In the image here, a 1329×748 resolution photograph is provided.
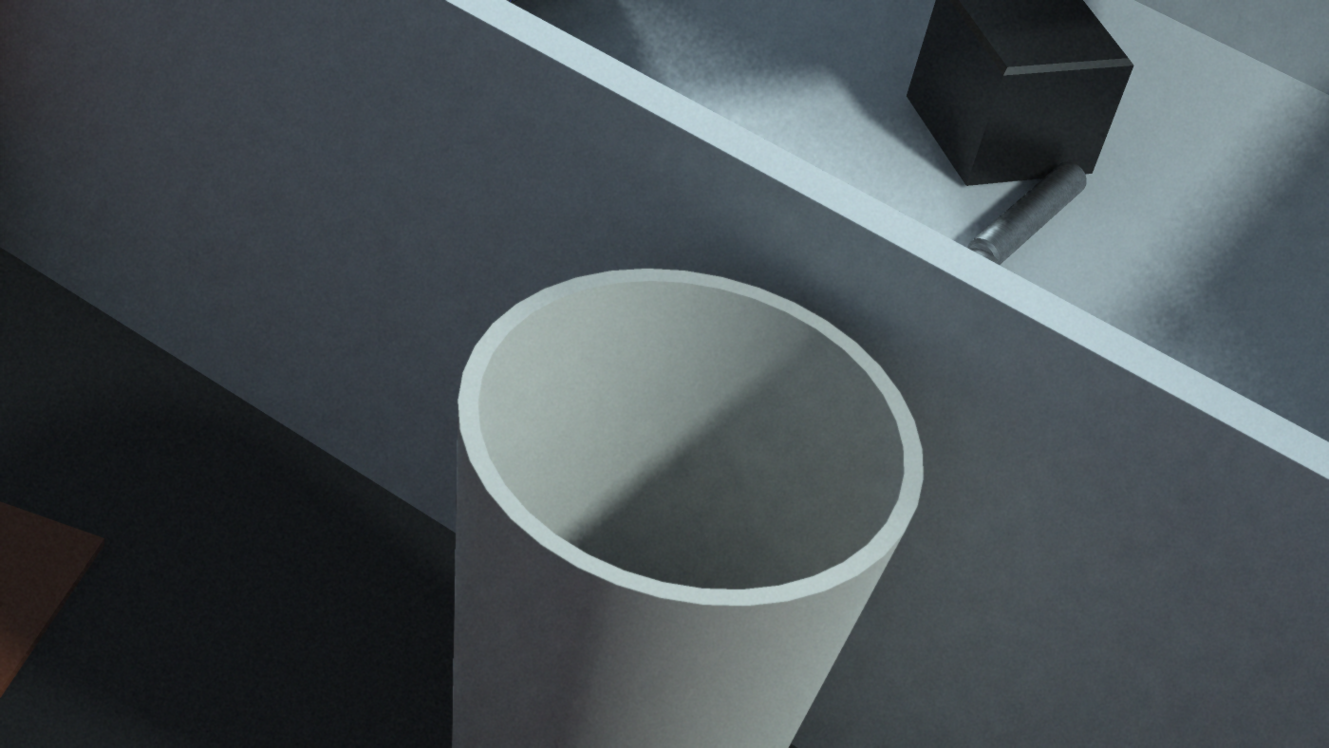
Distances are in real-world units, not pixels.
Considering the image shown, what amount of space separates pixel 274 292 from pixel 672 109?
11.4 centimetres

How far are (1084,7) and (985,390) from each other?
235mm

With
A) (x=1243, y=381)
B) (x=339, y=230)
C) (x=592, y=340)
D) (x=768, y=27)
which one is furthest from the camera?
(x=768, y=27)

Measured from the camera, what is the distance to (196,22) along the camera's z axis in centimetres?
43.0

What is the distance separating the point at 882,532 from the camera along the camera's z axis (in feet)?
1.115

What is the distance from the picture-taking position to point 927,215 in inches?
22.28

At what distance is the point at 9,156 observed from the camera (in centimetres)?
48.4

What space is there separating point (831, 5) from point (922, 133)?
5.6cm

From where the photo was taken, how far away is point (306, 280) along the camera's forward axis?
451 millimetres

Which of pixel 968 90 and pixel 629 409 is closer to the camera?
pixel 629 409

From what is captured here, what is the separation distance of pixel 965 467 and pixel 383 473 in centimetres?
13.9

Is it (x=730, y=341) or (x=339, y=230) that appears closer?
(x=730, y=341)

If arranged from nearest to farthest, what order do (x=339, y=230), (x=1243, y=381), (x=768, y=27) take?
(x=339, y=230)
(x=1243, y=381)
(x=768, y=27)

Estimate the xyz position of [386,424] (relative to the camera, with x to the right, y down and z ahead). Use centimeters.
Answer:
(-5.5, 1.0, 46.1)

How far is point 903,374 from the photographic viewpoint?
1.240ft

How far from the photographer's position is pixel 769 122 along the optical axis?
58.2cm

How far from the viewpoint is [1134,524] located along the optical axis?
0.367 m

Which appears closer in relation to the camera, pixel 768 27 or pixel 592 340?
pixel 592 340

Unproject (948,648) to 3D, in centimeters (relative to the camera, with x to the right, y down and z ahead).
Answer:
(5.0, 4.8, 40.5)

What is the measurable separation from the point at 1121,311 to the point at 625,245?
193 millimetres

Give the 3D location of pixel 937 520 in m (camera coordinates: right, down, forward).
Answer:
(0.046, 0.025, 0.391)

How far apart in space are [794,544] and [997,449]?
0.127 ft

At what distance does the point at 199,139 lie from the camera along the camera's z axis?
447mm
